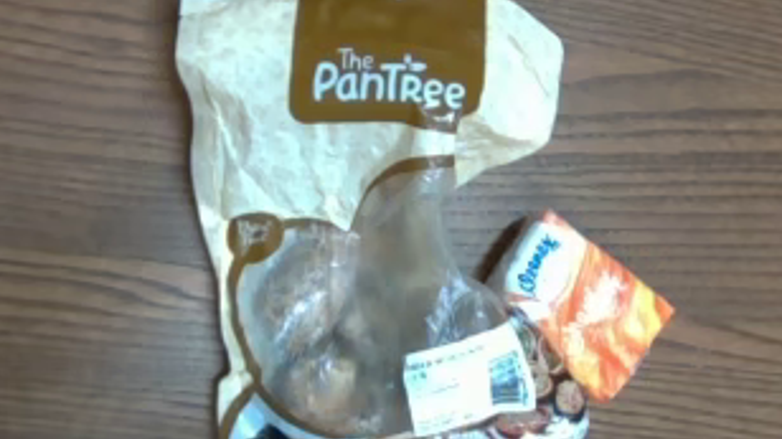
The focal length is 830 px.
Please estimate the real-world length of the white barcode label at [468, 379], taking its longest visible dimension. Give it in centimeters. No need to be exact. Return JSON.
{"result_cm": 5}
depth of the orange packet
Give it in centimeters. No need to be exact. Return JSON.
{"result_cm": 35}
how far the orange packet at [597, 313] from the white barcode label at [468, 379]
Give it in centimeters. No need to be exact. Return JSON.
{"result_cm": 8}
